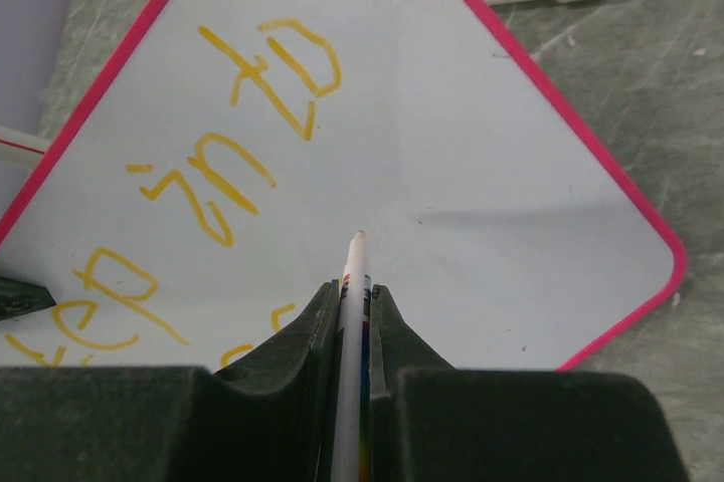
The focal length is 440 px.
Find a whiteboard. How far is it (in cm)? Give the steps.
Pixel: (391, 131)
Endpoints: (20, 193), (625, 177)
Size in pixels = sqrt((625 - 20)**2 + (193 - 177)**2) = 605 px
Real size ~ 28.6 cm
Distance from the camera = focal length * real size / size in pixels = 440 * 28.6 / 605 = 20.8 cm
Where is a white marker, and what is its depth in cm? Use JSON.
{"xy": [349, 321], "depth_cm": 10.4}
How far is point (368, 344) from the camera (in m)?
0.091
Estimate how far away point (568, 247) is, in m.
0.223
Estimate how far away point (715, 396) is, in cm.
23.7
